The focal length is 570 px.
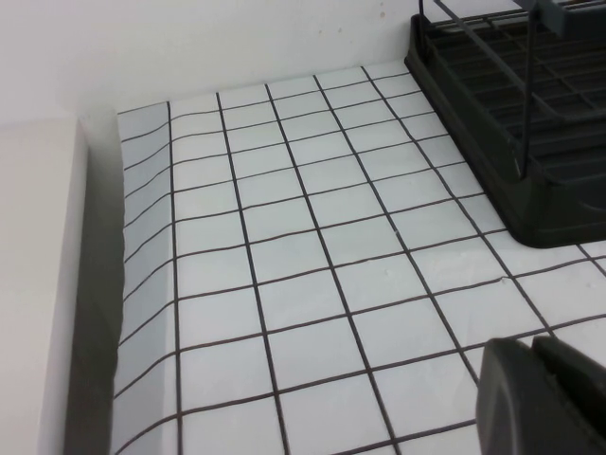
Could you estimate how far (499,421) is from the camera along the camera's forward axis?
9.9 centimetres

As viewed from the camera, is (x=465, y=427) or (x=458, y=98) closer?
(x=465, y=427)

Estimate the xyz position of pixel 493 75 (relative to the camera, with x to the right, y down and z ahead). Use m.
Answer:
(0.164, -0.137, 0.506)

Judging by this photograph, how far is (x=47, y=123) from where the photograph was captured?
53.8 cm

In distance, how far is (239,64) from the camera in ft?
1.793

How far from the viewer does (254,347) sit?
1.004ft

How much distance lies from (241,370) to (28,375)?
0.377ft

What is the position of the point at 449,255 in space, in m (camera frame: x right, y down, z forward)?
(0.087, 0.014, 0.349)

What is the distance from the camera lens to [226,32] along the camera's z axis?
0.526 metres

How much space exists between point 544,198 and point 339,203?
0.133m

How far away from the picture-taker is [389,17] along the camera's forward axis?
54.8 centimetres

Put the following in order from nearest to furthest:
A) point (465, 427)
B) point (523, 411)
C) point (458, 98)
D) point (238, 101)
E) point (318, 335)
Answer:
point (523, 411)
point (465, 427)
point (318, 335)
point (458, 98)
point (238, 101)

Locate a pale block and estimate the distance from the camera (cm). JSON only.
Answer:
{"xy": [39, 284], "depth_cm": 36.5}

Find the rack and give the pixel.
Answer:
(512,123)

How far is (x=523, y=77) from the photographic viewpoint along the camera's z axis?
493 mm

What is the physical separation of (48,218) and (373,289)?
0.246 metres

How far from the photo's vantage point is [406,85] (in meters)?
0.532

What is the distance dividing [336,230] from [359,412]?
13.7cm

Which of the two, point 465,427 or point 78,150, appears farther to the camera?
point 78,150
